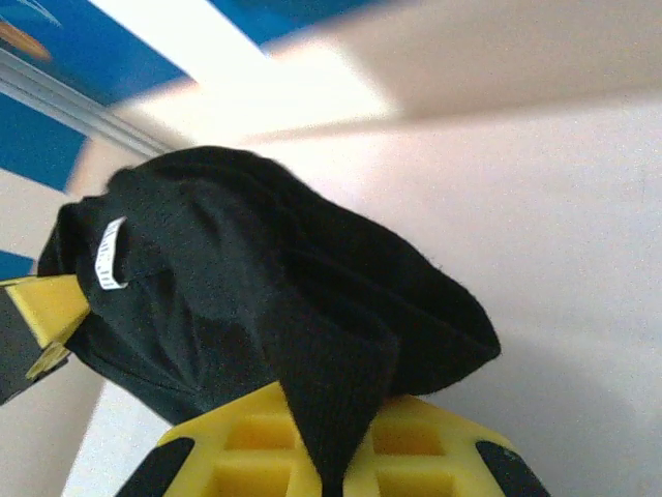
<question>is the surface at 306,26 further away than 0.2 metres from cam
(yes/no)</question>
<answer>yes</answer>
<question>For my depth test, please say which of the surface at 512,310 and the surface at 358,185 is the farther object.</question>
<answer>surface at 358,185</answer>
<question>Depth-wise, which is further back, the surface at 572,126 or the surface at 230,89?</question>
<answer>surface at 230,89</answer>
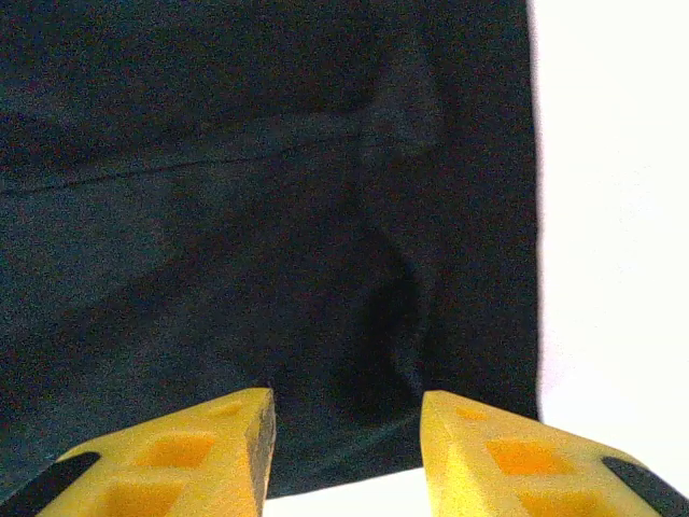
<question>is the surface at 362,335 further away than 0.07 metres from cam
(yes/no)</question>
<answer>yes</answer>
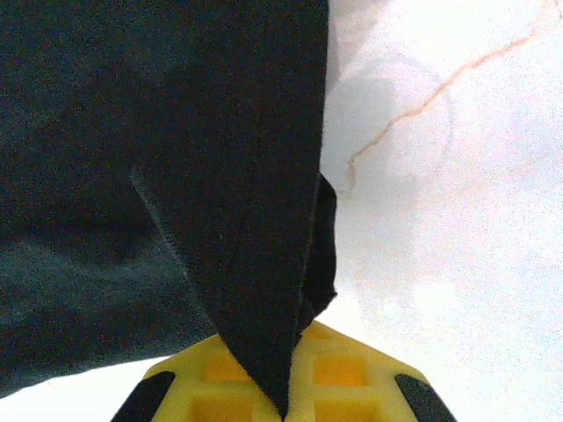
<question>is the surface at 438,244 further away than 0.2 metres from cam
(yes/no)</question>
<answer>no</answer>
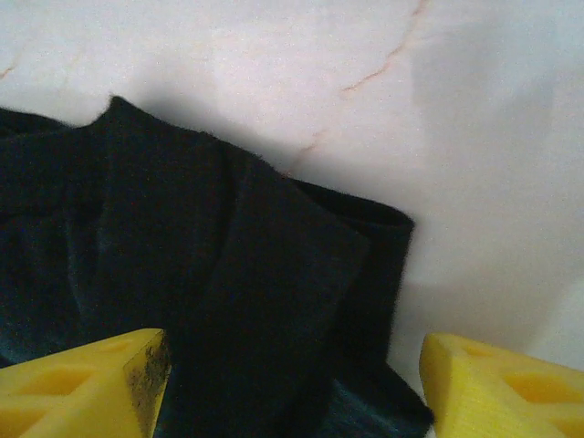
<question>is the surface at 199,94 further away than 0.08 metres from cam
(yes/no)</question>
<answer>yes</answer>
